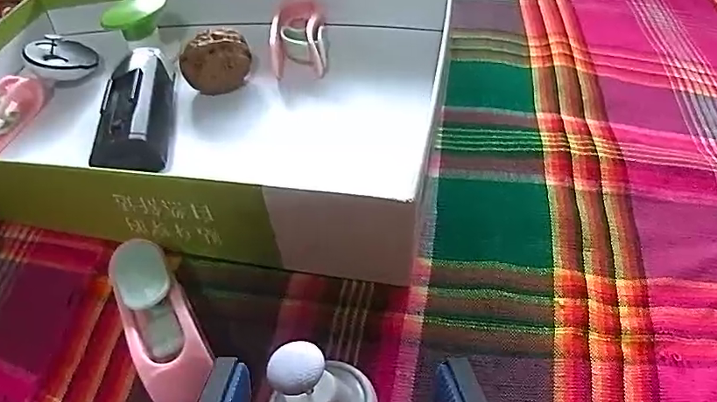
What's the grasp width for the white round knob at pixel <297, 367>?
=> 0.5 in
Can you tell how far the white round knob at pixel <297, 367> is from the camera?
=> 4.2 in
